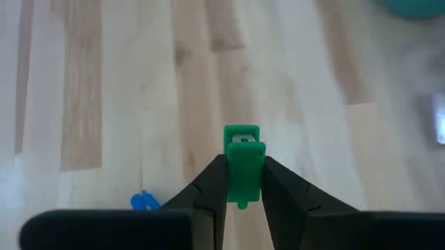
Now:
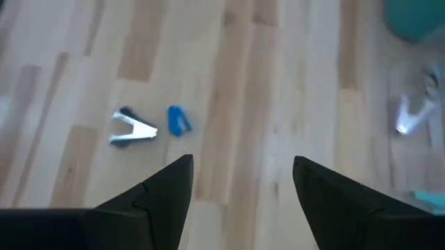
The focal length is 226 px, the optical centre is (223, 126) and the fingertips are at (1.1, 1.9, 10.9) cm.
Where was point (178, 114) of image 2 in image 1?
[146, 202]
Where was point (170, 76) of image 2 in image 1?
[126, 151]
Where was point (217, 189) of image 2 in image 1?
out of view
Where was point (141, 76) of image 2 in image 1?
[91, 161]
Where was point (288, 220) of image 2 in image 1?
out of view
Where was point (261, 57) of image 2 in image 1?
[235, 92]
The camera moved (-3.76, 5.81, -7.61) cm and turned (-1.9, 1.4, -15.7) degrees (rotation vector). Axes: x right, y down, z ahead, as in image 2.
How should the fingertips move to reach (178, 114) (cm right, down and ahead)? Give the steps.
In image 1: (146, 202)
Lens distortion: small
With the camera's turn undone = (146, 202) rotated by (1.9, -1.4, 15.7) degrees = (124, 170)
Parallax in y = 170 - 114 = 56 px
Pixels from centre = 170 - 126 = 44 px
Depth = (focal length · move down - pixels from centre · move ahead) / parallax = (226 · 5.81 - 44 · (-7.61)) / 56 = (1313.06 - (-334.84)) / 56 = 1647.9 / 56 = 29.4 cm
Right of the camera = (x - centre x) · depth / focal length = (178 - 223) · 29.4 / 226 = -5.9 cm
Down from the camera = (y - centre y) · depth / focal length = (114 - 126) · 29.4 / 226 = -1.6 cm
Offset = (right, down, depth) - fingertips = (-5.9, -1.6, 29.4) - (1.1, 1.9, 10.9) = (-7.0, -3.5, 18.5) cm
Between the fingers? no
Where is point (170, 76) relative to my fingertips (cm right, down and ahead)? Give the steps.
In image 1: (126, 151)
Lens distortion: small
With the camera's turn undone = (126, 151) rotated by (1.9, -1.4, 15.7) degrees = (117, 116)
Parallax in x = 117 - 170 = -53 px
Pixels from centre = 117 - 223 = -106 px
Depth = (focal length · move right - pixels from centre · move ahead) / parallax = (226 · (-3.76) - (-106) · (-7.61)) / (-53) = (-849.76 - 806.66) / (-53) = -1656.42 / (-53) = 31.3 cm
Right of the camera = (x - centre x) · depth / focal length = (170 - 223) · 31.3 / 226 = -7.3 cm
Down from the camera = (y - centre y) · depth / focal length = (76 - 126) · 31.3 / 226 = -6.9 cm
Offset = (right, down, depth) - fingertips = (-7.3, -6.9, 31.3) - (1.1, 1.9, 10.9) = (-8.4, -8.8, 20.4) cm
Between the fingers? no
